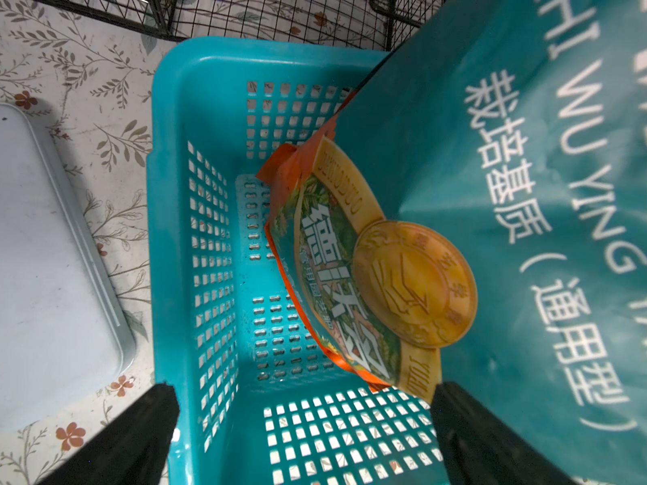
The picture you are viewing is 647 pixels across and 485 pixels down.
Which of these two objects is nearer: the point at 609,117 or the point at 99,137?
the point at 609,117

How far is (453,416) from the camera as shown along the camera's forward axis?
3.44 inches

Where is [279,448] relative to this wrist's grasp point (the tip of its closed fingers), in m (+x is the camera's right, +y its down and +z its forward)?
(-0.023, 0.085, 0.093)

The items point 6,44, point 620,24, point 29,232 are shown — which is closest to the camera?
point 620,24

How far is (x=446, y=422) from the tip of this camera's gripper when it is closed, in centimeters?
4.8

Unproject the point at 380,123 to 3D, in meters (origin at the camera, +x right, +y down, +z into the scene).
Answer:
(0.022, -0.045, 0.111)

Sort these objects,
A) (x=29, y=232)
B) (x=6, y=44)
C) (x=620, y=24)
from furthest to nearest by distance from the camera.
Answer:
(x=6, y=44), (x=29, y=232), (x=620, y=24)

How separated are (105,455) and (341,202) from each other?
0.112 metres

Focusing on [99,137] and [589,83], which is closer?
[589,83]

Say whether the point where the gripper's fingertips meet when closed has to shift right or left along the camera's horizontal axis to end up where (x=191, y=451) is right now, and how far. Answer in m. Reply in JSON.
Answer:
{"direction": "left", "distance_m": 0.056}

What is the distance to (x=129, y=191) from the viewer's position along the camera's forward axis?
0.219m

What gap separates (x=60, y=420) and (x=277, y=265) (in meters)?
0.200

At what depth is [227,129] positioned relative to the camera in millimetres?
193

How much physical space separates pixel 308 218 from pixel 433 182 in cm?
7.4

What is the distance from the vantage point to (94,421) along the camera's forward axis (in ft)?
0.652

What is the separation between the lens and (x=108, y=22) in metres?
0.221

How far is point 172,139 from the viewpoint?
13.6cm

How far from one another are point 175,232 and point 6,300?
146 millimetres

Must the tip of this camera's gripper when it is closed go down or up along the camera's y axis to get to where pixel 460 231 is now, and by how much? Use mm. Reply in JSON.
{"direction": "up", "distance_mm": 53}

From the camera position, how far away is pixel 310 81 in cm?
17.2

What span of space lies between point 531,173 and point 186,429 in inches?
6.67

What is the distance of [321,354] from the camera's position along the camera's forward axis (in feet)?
0.834

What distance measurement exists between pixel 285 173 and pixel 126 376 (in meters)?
0.199

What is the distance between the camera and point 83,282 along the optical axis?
0.587 ft

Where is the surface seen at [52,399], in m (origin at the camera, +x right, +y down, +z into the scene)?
(-0.185, 0.100, 0.170)

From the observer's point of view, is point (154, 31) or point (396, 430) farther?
point (154, 31)

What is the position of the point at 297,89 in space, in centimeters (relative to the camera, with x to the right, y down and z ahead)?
(-1.8, -9.4, 17.7)
